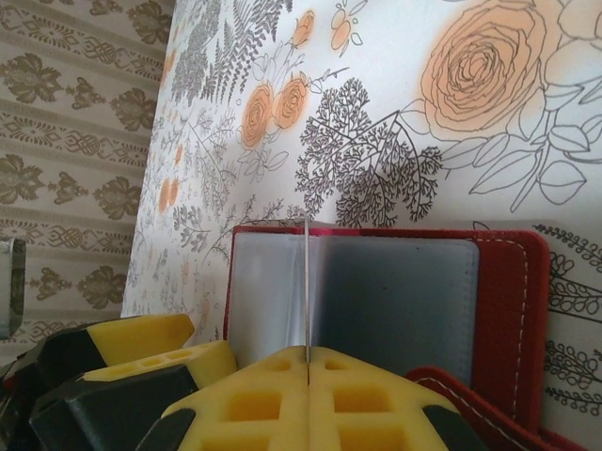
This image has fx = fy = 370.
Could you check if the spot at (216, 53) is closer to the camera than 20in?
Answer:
yes
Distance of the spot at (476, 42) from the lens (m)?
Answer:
0.104m
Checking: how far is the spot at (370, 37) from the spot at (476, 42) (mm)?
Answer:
52mm
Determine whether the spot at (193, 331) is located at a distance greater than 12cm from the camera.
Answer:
yes
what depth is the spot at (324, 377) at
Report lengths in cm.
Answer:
7.4cm
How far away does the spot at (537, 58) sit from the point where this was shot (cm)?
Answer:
8.9cm
